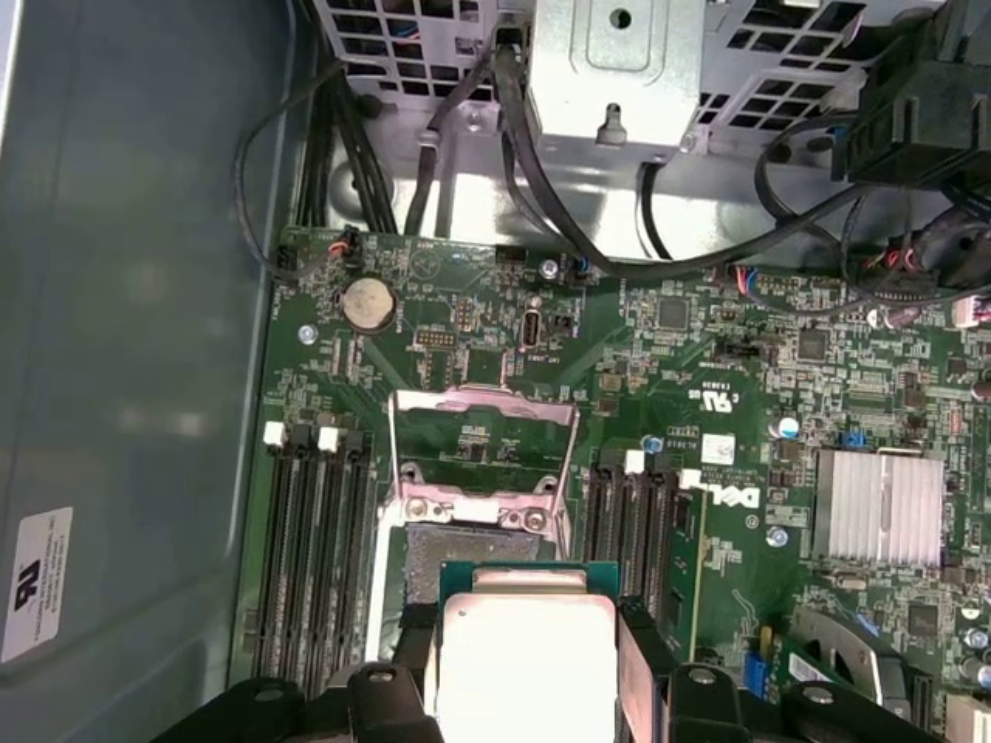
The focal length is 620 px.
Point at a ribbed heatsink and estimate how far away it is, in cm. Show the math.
Position in the image: (880, 506)
Edges: (815, 503), (943, 512)
Apparent size = sqrt((943 - 815)^2 + (512 - 503)^2) = 128 px
Physical size: about 4.7 cm
Distance = focal length * physical size / apparent size = 620 * 4.7 / 128 = 22.8 cm
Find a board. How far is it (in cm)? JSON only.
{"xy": [683, 372], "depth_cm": 24.9}
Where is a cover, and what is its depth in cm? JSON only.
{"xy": [482, 404], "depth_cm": 23.8}
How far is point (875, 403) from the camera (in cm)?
24.8
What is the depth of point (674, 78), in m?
0.172
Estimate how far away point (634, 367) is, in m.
0.249
